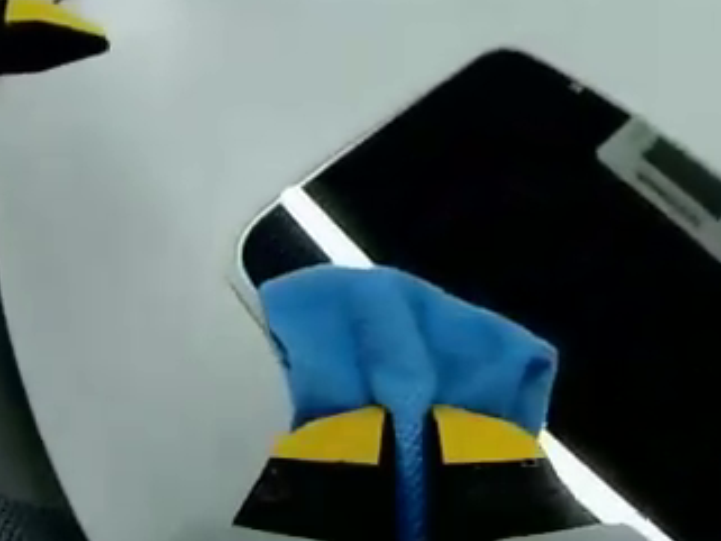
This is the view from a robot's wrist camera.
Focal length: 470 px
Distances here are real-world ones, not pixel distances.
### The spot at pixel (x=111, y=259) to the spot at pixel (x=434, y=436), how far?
15.4 cm

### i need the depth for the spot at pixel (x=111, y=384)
15.8 cm

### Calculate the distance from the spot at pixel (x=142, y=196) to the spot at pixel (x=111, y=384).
8.5 cm

